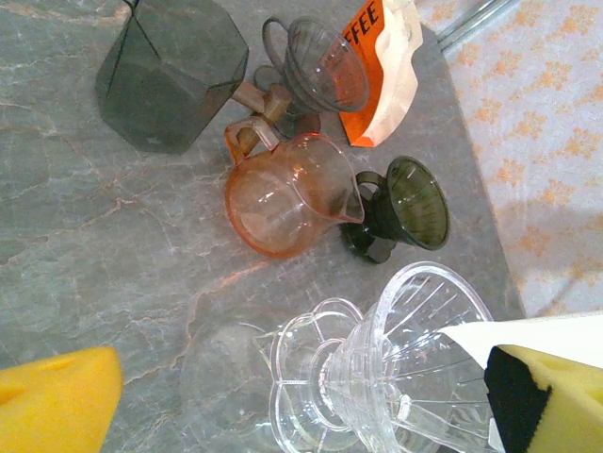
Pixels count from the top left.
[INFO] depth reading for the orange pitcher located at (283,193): 38.5 cm
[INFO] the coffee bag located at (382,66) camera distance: 41.2 cm
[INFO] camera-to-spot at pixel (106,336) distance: 24.8 cm
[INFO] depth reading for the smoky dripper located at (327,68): 40.8 cm
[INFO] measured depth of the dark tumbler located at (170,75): 23.8 cm
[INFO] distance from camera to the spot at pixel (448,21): 80.0 cm
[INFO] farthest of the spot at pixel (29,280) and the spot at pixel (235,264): The spot at pixel (235,264)
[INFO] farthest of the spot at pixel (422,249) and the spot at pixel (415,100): The spot at pixel (415,100)
